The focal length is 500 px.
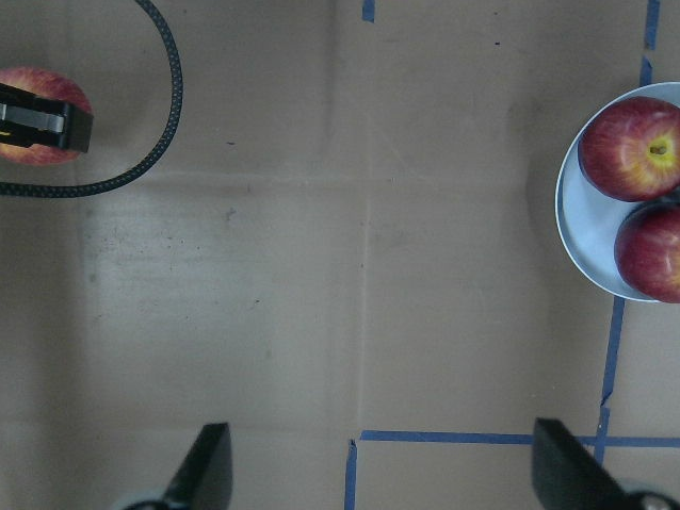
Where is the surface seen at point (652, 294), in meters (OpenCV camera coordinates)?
(0.248, 0.031, 0.391)

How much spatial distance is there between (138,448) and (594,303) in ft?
1.469

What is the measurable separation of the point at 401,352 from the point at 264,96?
258 millimetres

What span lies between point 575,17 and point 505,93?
8.1 cm

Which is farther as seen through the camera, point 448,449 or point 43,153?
point 448,449

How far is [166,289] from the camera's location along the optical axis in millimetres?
449

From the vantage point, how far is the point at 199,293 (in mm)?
449

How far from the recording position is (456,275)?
0.444 metres

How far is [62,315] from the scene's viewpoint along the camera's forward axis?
17.87 inches

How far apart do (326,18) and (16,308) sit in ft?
1.240

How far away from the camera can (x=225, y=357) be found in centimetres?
45.9

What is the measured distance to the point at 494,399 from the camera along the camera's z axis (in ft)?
1.520

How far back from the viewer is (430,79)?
416mm

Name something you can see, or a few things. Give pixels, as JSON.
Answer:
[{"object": "held apple", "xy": [48, 155]}]

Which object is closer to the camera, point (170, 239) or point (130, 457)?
point (170, 239)

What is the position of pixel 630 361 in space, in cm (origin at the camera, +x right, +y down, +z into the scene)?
(26.8, 9.9, 45.5)

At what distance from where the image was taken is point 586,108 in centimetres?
41.8
